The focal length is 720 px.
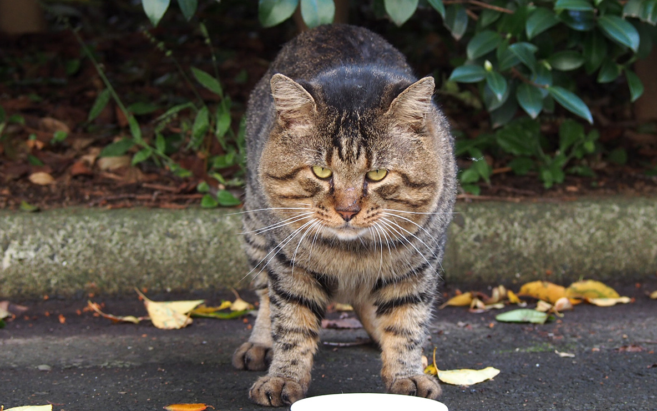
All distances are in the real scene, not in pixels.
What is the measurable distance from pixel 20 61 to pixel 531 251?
162 inches

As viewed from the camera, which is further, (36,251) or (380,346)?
(36,251)

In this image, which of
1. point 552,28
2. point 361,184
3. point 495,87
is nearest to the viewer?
point 361,184

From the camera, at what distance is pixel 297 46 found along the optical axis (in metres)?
3.56

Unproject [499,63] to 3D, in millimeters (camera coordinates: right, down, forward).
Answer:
(915, -764, 3877)

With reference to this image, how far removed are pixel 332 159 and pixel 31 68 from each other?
3.85m

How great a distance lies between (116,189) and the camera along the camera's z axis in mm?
4436

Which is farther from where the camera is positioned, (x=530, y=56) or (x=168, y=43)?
(x=168, y=43)

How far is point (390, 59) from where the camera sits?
3.42 metres

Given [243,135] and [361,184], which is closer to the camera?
[361,184]

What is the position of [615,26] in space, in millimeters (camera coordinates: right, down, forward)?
(1492, -932, 3760)

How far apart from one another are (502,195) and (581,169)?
65cm

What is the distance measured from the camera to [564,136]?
4701 millimetres

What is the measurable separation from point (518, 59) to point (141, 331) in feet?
7.87

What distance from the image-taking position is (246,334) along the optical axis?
361cm

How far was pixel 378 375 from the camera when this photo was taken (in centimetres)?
304

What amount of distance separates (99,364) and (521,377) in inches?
69.2

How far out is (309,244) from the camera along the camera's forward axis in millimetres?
2747

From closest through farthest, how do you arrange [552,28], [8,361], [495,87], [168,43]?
1. [8,361]
2. [495,87]
3. [552,28]
4. [168,43]

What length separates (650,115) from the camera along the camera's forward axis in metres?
5.31

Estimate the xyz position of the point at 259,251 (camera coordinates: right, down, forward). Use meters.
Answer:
(-0.32, 0.21, 3.38)

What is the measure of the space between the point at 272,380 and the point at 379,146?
948mm

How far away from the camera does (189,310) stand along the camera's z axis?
3.73 m
